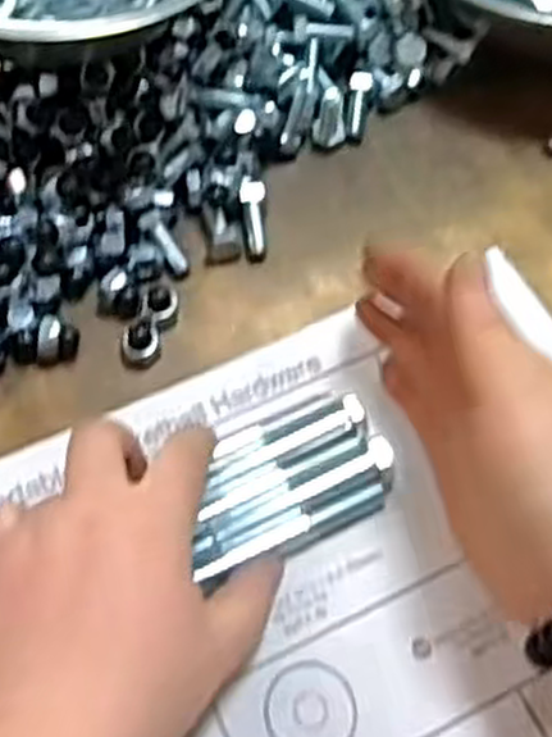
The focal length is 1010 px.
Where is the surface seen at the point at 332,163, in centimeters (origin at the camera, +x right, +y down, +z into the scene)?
(2.8, -10.1, 49.2)

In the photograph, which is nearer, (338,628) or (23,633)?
(23,633)

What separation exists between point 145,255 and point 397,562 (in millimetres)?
165

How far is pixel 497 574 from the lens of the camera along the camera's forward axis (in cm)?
34.5

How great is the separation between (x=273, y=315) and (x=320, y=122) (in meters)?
0.104

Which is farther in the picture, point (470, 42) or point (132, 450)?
point (470, 42)

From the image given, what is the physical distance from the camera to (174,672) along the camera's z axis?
13.35 inches

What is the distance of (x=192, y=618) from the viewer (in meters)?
0.348

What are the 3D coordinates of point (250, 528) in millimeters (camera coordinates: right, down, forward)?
(-11, 57, 395)

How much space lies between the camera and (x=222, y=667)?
35.5cm

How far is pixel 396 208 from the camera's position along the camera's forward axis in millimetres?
481

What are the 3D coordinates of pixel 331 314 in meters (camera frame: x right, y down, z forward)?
(0.023, -0.024, 0.447)

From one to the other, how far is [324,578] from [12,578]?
0.387ft

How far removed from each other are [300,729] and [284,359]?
138 millimetres

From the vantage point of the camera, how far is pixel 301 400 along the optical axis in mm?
425

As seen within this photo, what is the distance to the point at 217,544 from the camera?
15.36 inches

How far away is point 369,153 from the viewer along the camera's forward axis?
49.8 cm

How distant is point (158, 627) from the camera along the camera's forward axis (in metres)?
0.338

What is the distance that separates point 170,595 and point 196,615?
0.012m

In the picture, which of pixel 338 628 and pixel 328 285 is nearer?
pixel 338 628

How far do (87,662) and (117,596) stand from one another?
0.020m

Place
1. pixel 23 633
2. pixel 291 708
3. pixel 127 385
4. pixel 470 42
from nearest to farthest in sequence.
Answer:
pixel 23 633 → pixel 291 708 → pixel 127 385 → pixel 470 42

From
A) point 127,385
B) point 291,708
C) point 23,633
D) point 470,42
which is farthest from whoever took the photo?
point 470,42
